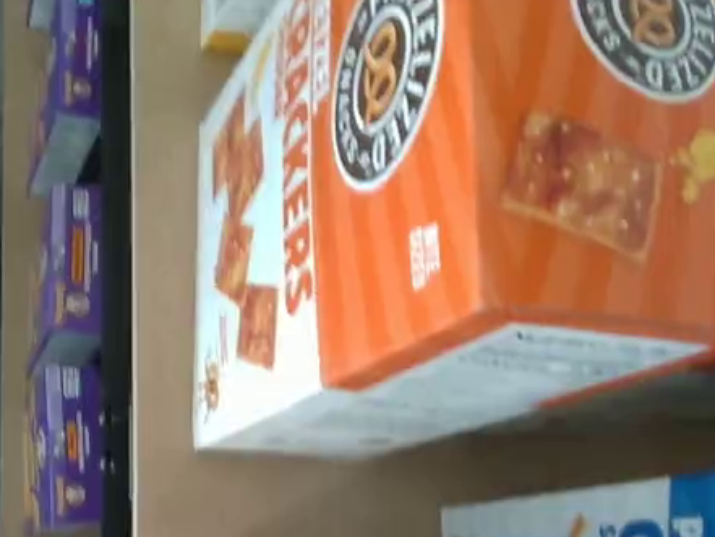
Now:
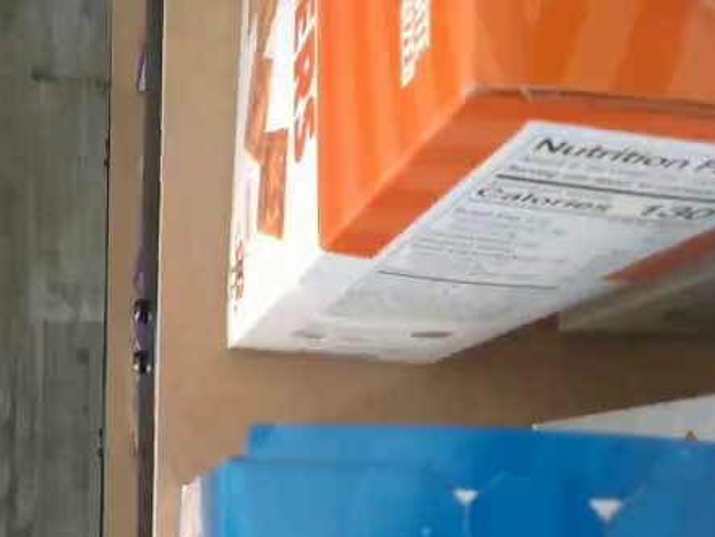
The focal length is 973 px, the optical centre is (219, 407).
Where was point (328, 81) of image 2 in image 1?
[328, 264]
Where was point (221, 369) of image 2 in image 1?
[190, 468]
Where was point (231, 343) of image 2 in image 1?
[198, 445]
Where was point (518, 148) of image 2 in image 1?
[497, 336]
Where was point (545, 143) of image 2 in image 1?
[517, 334]
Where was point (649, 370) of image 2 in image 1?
[529, 463]
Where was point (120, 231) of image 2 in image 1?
[13, 323]
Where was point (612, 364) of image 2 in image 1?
[501, 458]
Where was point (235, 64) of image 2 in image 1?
[194, 212]
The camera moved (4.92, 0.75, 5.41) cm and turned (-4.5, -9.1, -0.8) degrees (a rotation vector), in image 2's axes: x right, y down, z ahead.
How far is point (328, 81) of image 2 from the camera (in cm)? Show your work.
Same point in image 1: (328, 264)
Lens distortion: small
Without the rotation = (328, 264) rotated by (4.5, 9.1, 0.8) degrees = (494, 182)
Disparity in x = 494 - 328 = 166 px
Pixels from centre = 494 - 219 = 275 px
Depth = (focal length × move right - pixels from centre × move ahead) / disparity = (973 × 4.92 - 275 × 5.41) / 166 = (4787.16 - 1487.75) / 166 = 3299.41 / 166 = 19.9 cm
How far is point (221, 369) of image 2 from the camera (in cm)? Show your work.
Same point in image 1: (190, 468)
Lens distortion: small
Without the rotation = (190, 468) rotated by (4.5, 9.1, 0.8) degrees = (345, 392)
Disparity in x = 345 - 221 = 124 px
Pixels from centre = 345 - 219 = 126 px
Depth = (focal length × move right - pixels from centre × move ahead) / disparity = (973 × 4.92 - 126 × 5.41) / 124 = (4787.16 - 681.66) / 124 = 4105.5 / 124 = 33.1 cm
